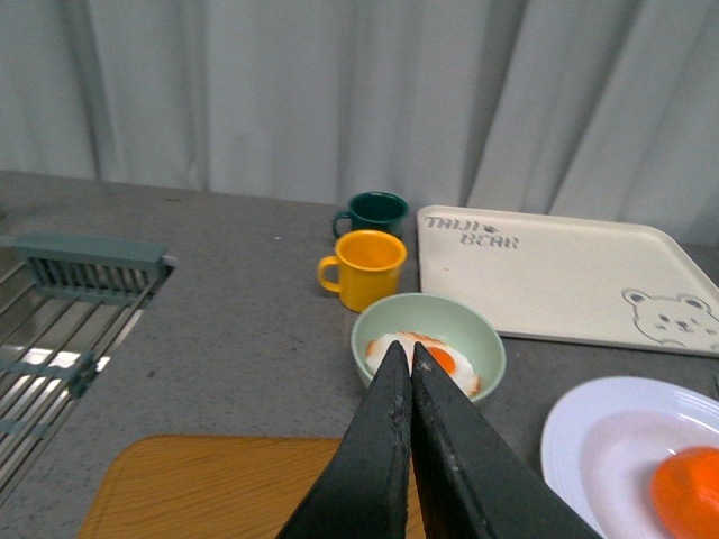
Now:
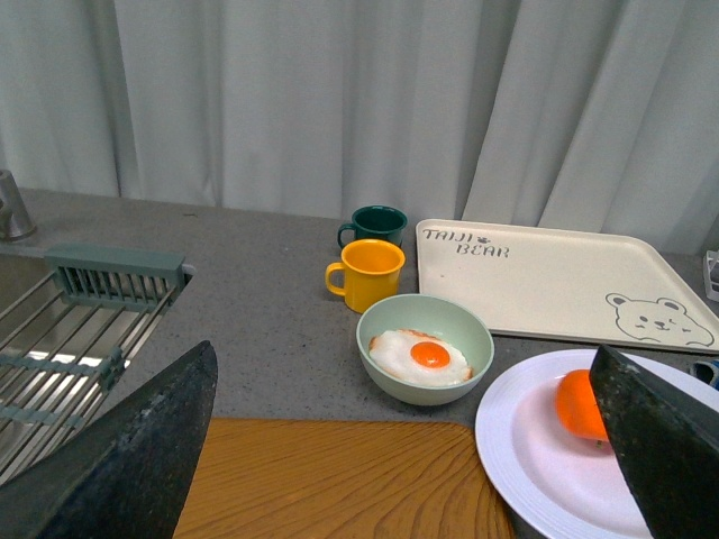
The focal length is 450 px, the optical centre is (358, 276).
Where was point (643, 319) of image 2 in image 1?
[663, 319]
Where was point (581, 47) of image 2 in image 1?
[605, 16]
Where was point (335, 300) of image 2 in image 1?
[329, 296]
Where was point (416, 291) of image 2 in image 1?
[417, 286]
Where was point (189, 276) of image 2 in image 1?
[171, 268]
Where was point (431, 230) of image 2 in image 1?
[434, 218]
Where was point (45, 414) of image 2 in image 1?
[10, 423]
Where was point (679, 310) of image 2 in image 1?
[701, 308]
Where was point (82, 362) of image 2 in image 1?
[56, 361]
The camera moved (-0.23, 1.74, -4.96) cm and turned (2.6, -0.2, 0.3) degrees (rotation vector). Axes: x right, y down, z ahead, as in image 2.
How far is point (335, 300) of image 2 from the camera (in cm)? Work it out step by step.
Same point in image 1: (329, 296)
Lens distortion: small
With the camera's turn undone = (329, 296) rotated by (-2.6, 0.2, -0.3) degrees = (331, 317)
Parallax in y = 317 - 300 = 17 px
Pixels from centre = 317 - 276 = 41 px
Depth = (focal length · move down - pixels from centre · move ahead) / parallax = (450 · 1.74 - 41 · (-4.96)) / 17 = (783 - (-203.36)) / 17 = 986.36 / 17 = 58.0 cm
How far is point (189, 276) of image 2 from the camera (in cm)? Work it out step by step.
Same point in image 1: (171, 268)
Lens distortion: small
With the camera's turn undone = (171, 268) rotated by (-2.6, 0.2, -0.3) degrees = (173, 289)
Parallax in x = 173 - 189 = -16 px
Pixels from centre = 173 - 358 = -185 px
Depth = (focal length · move right - pixels from centre · move ahead) / parallax = (450 · (-0.23) - (-185) · (-4.96)) / (-16) = (-103.5 - 917.6) / (-16) = -1021.1 / (-16) = 63.8 cm
